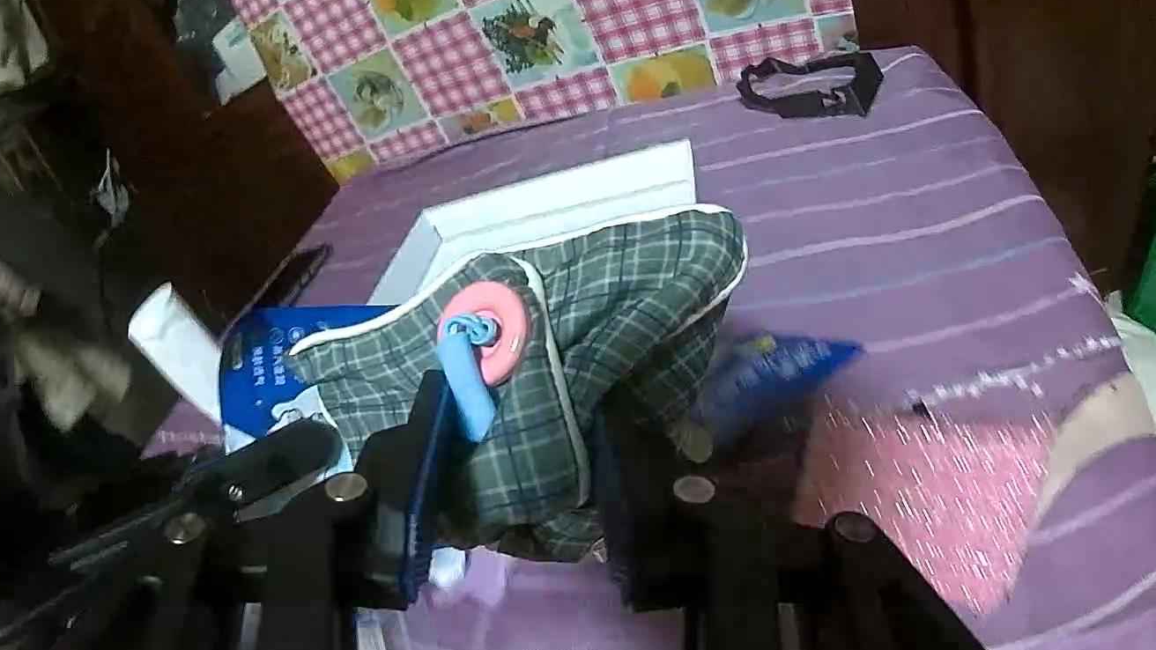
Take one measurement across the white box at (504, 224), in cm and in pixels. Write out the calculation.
Actual size ≈ 27.9 cm
Endpoints: (390, 263), (691, 162)
Size in pixels = √((691 - 390)² + (263 - 162)²) = 317 px
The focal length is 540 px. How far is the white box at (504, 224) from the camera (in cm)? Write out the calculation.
Distance from the camera = focal length × actual size / size in pixels = 540 × 27.9 / 317 = 47.5 cm
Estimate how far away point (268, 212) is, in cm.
95.3
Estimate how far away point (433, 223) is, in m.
0.533
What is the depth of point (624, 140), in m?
0.548
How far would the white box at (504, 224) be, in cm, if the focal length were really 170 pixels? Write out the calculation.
Distance from the camera = focal length × actual size / size in pixels = 170 × 27.9 / 317 = 15.0 cm
